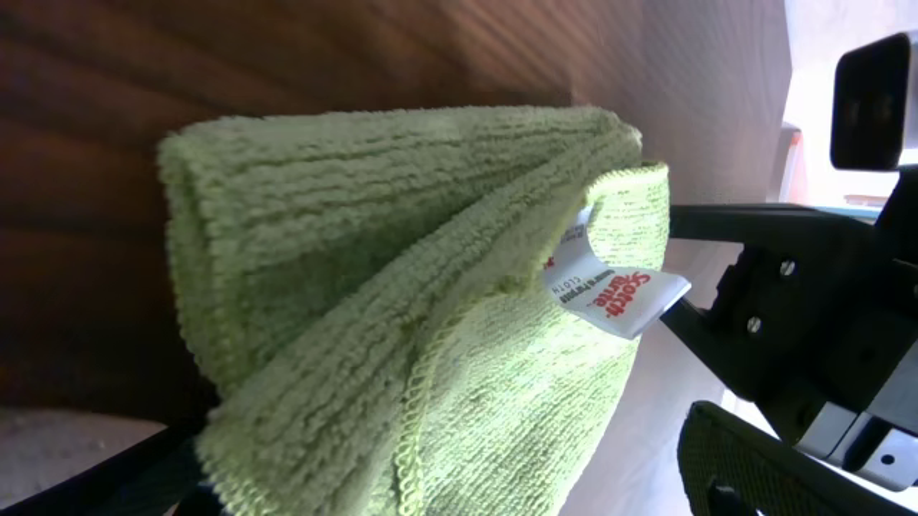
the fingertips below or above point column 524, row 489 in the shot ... Above.
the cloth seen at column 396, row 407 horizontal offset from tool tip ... Left by 11 millimetres.
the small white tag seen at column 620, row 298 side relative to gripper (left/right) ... Right.
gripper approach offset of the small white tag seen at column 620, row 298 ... 41 millimetres.
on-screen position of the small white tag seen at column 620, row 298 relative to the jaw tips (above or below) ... Above.
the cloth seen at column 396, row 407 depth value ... 83 millimetres.
